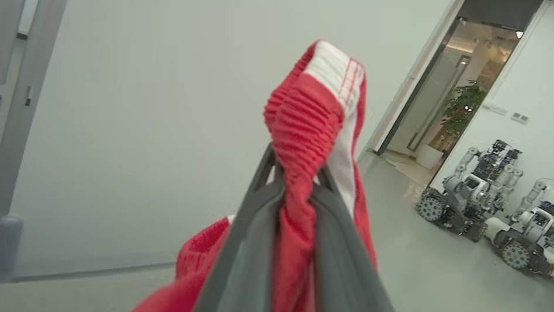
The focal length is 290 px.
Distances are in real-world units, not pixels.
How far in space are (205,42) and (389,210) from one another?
2.226 m

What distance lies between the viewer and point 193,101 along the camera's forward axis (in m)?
0.604

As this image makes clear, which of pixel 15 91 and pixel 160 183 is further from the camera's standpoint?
pixel 160 183

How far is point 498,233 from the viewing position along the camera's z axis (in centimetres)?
252.2

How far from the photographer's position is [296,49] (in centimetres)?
67.1

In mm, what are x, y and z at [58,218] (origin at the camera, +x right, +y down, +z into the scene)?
(-448, 129, 587)

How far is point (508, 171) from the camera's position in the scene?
2.743 m

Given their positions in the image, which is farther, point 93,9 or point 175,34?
point 175,34

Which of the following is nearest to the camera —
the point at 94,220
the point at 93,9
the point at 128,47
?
the point at 93,9

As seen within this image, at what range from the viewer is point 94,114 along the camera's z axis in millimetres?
515

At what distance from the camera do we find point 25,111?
0.457 meters

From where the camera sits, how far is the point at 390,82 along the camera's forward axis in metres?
0.937

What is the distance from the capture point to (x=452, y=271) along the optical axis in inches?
73.56

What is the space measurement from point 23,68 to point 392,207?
100.18 inches

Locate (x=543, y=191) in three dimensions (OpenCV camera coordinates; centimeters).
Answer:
(259.9, 35.6, 267.8)

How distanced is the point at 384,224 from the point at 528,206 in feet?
5.789

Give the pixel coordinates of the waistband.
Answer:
[309, 102]

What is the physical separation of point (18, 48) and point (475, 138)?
3.955m
